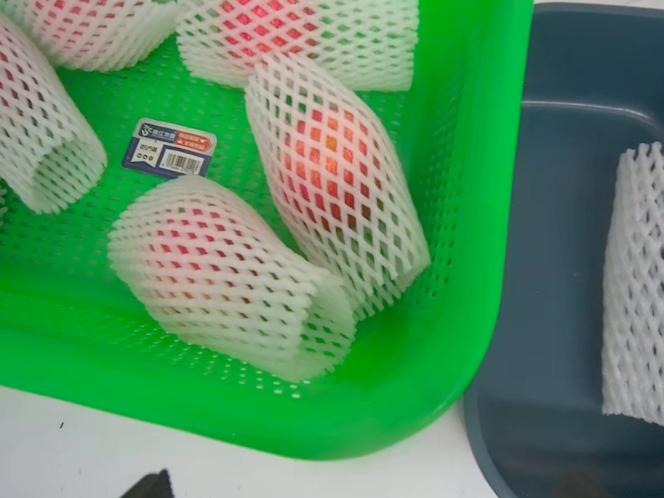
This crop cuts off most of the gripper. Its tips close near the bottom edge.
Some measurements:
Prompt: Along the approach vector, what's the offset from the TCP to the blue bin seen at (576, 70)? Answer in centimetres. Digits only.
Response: 20.7

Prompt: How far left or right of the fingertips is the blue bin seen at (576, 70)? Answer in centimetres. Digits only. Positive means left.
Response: -12.7

